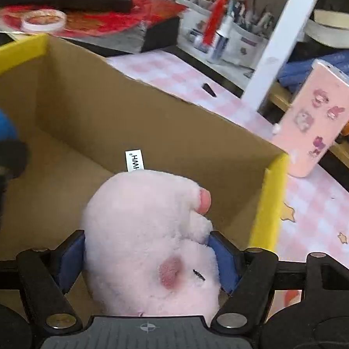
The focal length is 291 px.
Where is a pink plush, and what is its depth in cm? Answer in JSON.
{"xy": [152, 243], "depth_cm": 10.8}
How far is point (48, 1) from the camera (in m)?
0.503
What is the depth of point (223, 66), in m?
0.611
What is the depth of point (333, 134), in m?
0.340
